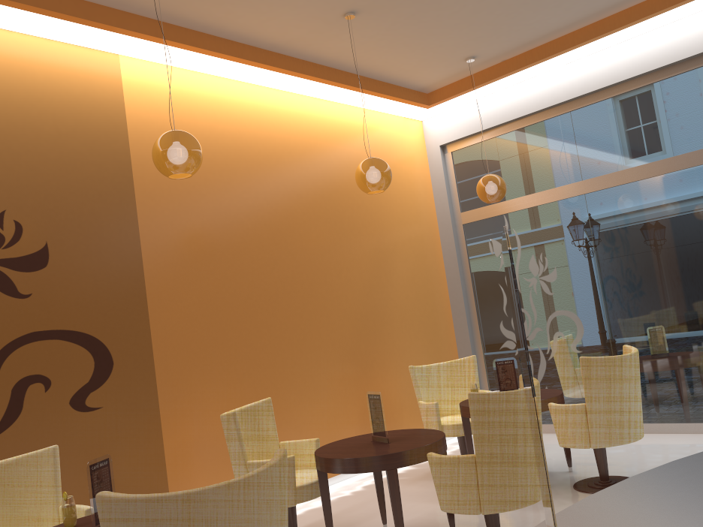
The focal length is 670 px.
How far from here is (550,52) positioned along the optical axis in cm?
665

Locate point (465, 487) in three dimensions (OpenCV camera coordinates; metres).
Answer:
(0.62, 1.23, 3.63)

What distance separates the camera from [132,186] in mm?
5248

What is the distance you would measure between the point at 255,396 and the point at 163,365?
0.93 m

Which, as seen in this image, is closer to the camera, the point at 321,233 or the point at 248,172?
the point at 248,172

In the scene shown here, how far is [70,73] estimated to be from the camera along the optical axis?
504 cm

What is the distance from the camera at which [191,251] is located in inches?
218

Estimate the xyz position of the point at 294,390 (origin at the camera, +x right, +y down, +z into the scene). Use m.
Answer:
(-0.52, 1.16, 6.08)

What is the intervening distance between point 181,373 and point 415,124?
175 inches

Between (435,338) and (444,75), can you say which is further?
(435,338)

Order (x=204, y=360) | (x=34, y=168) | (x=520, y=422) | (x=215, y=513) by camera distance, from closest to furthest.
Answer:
(x=215, y=513)
(x=520, y=422)
(x=34, y=168)
(x=204, y=360)

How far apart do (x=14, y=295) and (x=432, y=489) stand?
3.60 metres

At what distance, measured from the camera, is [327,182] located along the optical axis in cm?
686

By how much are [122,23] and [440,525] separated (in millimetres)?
4282

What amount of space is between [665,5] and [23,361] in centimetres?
595

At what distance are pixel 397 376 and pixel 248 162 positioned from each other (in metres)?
2.77

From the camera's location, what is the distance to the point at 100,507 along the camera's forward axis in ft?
7.46

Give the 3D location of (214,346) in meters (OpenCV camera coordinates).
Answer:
(-1.14, 0.69, 5.54)

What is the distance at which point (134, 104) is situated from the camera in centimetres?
539

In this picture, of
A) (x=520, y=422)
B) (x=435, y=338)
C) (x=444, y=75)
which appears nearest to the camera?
(x=520, y=422)

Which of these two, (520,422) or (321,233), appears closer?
(520,422)

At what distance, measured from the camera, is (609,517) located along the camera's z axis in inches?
40.9

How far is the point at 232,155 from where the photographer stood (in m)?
6.02
